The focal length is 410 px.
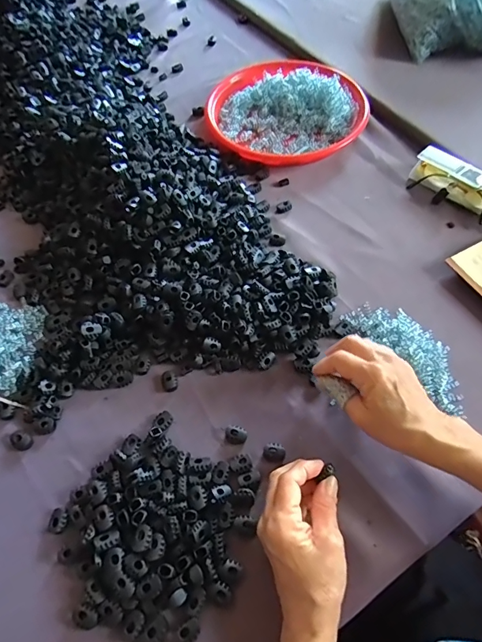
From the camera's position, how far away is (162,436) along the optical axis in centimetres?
41.7

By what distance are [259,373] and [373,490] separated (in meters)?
0.163

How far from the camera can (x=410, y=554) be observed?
35.9 centimetres

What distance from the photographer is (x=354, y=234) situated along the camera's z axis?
21.73 inches

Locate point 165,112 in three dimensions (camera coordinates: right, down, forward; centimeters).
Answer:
(-13.1, -36.3, 70.9)

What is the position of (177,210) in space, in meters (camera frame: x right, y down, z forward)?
(-0.080, -0.139, 0.514)

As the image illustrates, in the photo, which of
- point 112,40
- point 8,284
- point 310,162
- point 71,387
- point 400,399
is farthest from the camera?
point 112,40

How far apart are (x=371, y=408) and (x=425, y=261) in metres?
0.251

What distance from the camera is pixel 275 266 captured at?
49.9 cm

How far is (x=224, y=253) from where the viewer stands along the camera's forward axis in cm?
50.9

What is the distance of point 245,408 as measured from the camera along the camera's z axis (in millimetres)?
430

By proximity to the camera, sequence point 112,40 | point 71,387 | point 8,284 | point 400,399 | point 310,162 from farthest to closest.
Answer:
point 112,40 → point 310,162 → point 8,284 → point 71,387 → point 400,399

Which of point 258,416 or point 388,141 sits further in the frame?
point 388,141

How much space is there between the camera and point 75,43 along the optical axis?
2.498 ft

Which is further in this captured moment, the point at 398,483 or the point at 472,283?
the point at 472,283

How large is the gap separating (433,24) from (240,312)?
64.8cm

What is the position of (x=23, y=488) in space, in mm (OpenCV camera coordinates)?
(-215, 167, 404)

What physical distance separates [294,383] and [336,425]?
6.3 cm

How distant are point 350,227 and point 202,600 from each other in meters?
0.459

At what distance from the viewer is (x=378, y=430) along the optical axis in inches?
13.96

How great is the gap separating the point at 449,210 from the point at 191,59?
0.584 m

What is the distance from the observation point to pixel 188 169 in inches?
22.21
